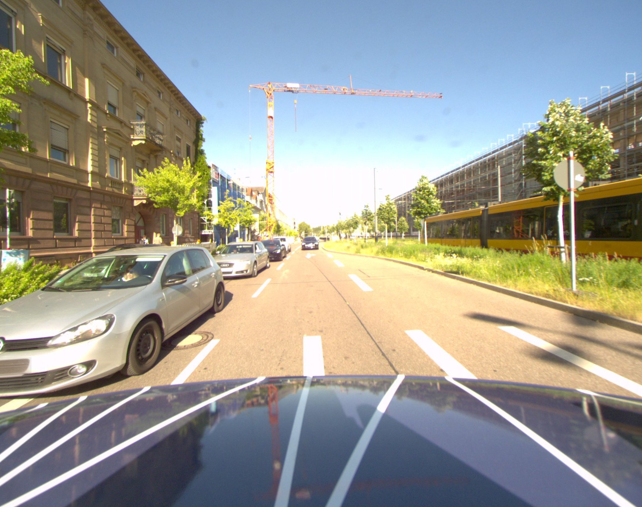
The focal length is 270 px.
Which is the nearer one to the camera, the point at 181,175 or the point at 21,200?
the point at 21,200

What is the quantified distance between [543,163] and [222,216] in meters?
26.4

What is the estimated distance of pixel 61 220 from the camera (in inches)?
506

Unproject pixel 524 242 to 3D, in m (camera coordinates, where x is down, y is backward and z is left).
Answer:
(-0.58, -14.33, -10.40)

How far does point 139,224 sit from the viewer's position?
19644 millimetres

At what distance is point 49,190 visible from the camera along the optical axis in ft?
39.2

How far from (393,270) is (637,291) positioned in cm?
691

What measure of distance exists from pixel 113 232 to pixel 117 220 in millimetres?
1021

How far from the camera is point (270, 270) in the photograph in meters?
13.4

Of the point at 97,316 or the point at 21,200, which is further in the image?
the point at 21,200

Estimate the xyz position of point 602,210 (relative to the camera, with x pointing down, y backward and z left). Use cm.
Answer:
(-161, -1051, -1049)

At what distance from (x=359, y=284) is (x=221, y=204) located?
26823 millimetres

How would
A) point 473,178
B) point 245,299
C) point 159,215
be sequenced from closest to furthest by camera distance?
1. point 245,299
2. point 159,215
3. point 473,178

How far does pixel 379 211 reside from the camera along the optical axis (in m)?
27.8

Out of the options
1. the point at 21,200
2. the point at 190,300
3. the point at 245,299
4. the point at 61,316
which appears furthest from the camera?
the point at 21,200

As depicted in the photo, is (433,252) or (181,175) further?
(181,175)

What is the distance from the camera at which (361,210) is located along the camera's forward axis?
124ft

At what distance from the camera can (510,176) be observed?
5967 cm

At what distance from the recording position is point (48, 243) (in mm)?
11934

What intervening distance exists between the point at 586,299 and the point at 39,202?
19.0 metres

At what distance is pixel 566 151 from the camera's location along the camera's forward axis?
8453mm

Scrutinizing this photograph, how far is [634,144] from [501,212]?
38618 millimetres

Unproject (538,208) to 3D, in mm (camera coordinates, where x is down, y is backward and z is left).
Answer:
(-2188, -13503, -10498)
